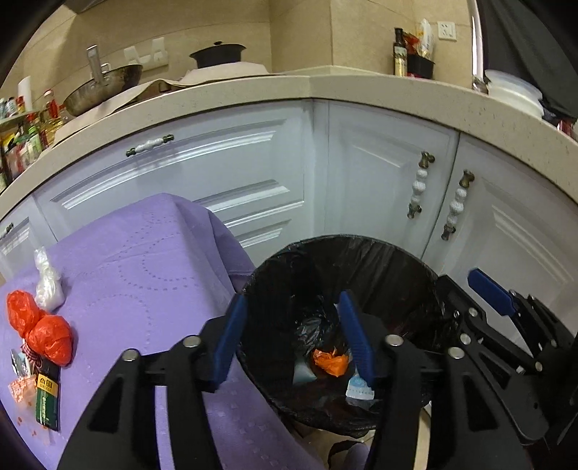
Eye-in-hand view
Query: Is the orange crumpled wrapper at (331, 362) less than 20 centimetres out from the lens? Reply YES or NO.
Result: NO
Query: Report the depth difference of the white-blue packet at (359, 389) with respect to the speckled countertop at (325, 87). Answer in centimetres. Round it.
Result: around -15 centimetres
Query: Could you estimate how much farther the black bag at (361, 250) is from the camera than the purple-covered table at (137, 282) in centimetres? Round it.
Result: around 16 centimetres
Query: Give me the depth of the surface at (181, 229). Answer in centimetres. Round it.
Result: around 26 centimetres
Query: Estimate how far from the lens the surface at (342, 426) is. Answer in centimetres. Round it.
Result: around 13 centimetres
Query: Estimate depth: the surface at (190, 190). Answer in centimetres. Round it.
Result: around 51 centimetres
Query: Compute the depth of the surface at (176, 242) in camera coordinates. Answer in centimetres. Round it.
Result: around 23 centimetres
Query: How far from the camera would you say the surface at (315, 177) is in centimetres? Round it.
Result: around 66 centimetres
